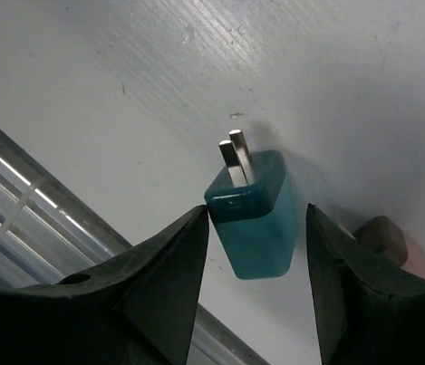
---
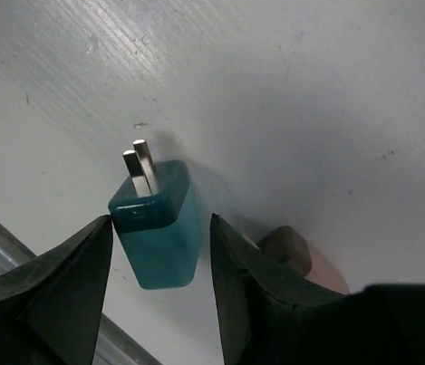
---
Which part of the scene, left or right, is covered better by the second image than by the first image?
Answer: Right
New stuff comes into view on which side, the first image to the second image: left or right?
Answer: Right
